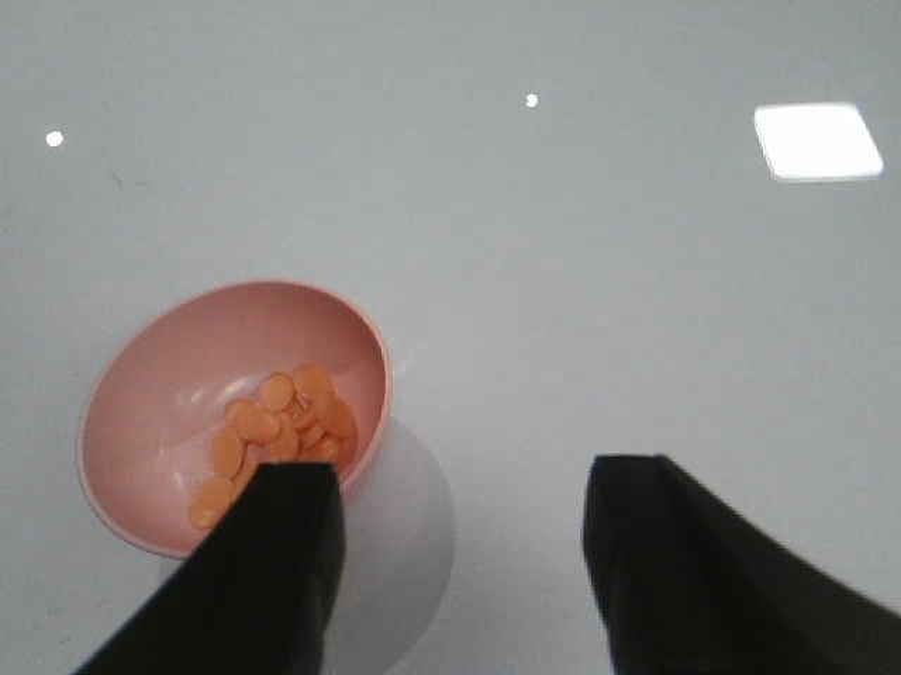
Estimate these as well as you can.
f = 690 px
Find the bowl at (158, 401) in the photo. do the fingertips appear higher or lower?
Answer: Lower
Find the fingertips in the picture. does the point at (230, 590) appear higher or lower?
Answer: Lower
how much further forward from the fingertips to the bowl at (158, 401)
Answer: 19.0 cm
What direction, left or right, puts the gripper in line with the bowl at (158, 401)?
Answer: Left
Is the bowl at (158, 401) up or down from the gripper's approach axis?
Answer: Down
